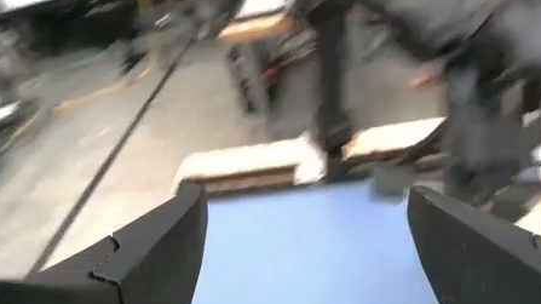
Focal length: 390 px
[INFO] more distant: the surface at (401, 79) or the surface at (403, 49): the surface at (401, 79)
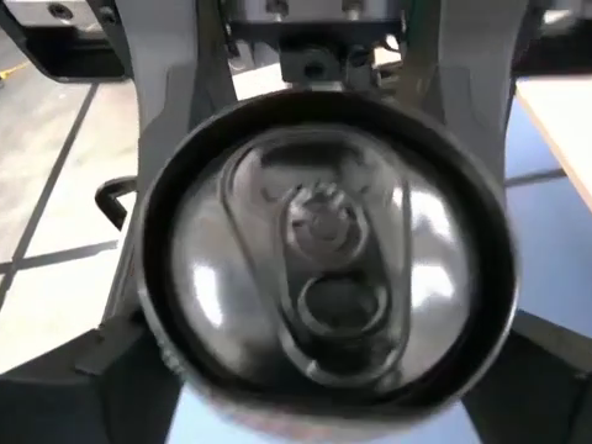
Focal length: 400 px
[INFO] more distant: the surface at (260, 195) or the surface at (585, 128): the surface at (585, 128)
